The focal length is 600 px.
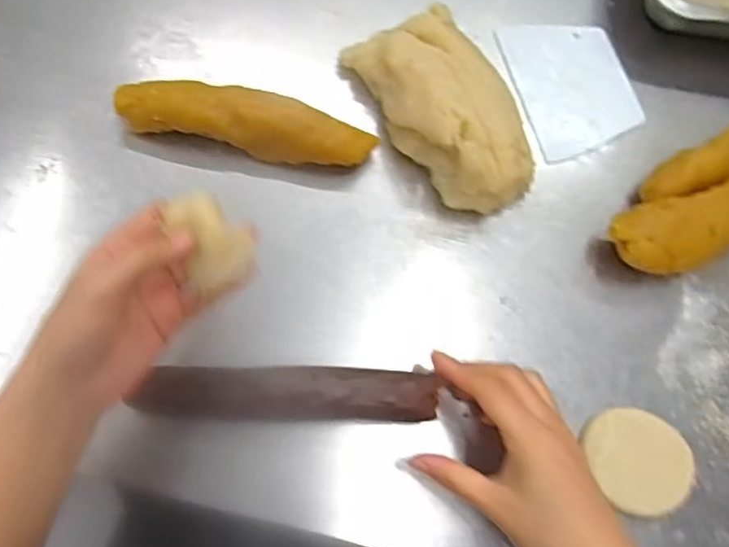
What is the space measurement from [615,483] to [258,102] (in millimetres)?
343

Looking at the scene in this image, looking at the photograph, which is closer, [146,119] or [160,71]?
[146,119]

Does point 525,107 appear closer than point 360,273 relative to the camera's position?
No

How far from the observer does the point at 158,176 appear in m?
0.435

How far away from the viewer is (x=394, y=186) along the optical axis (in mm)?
466

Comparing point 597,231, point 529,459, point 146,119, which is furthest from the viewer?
point 597,231

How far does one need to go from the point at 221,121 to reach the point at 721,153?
0.353 meters

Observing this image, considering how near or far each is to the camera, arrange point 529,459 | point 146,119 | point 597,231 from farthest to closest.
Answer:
point 597,231 > point 146,119 > point 529,459

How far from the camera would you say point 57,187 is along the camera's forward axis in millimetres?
429

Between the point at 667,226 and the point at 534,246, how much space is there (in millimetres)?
81

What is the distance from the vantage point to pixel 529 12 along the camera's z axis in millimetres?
533

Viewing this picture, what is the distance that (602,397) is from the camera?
440 mm

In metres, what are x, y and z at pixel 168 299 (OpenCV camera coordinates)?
(-0.114, 0.015, 0.331)

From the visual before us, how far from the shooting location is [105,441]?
370 mm

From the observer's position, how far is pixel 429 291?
452mm

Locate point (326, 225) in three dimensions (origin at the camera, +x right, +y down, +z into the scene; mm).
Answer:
(-31, -36, 449)

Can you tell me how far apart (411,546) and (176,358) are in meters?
0.201

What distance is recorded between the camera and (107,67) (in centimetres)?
46.1

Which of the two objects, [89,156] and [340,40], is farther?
[340,40]

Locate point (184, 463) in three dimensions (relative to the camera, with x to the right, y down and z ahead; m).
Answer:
(-0.125, 0.130, 0.394)

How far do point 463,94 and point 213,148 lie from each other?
0.611 ft

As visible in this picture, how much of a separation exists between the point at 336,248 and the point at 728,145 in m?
0.282

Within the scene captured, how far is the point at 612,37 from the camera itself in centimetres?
53.8
